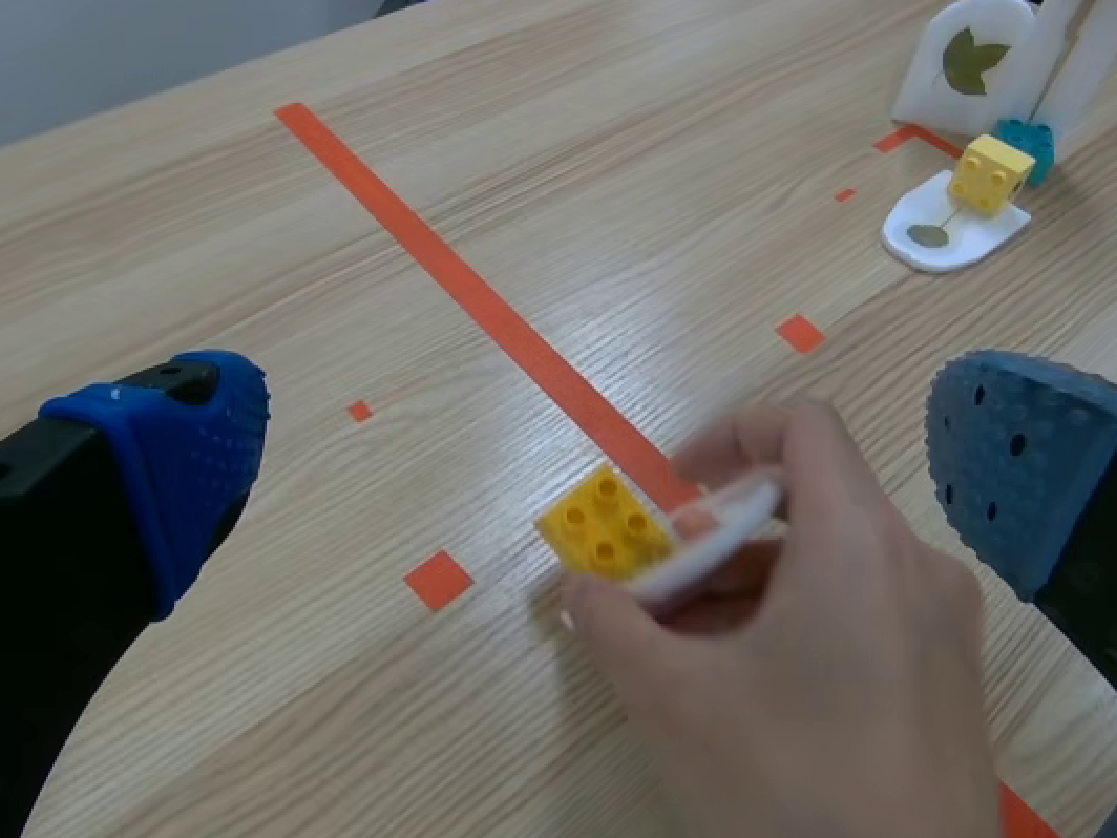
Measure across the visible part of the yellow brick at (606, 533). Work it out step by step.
Real size ≈ 3.4 cm
Edge pixels: (568, 566), (642, 504)
Apparent size = √((642 - 568)² + (566 - 504)²) = 97 px
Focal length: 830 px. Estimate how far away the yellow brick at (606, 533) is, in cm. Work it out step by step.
Depth = focal length · real size / apparent size = 830 · 3.4 / 97 = 29.1 cm
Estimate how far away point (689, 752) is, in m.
0.199
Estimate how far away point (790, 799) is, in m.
0.181
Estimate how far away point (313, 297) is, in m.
0.419
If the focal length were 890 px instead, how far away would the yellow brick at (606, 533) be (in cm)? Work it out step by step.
Depth = focal length · real size / apparent size = 890 · 3.4 / 97 = 31.2 cm
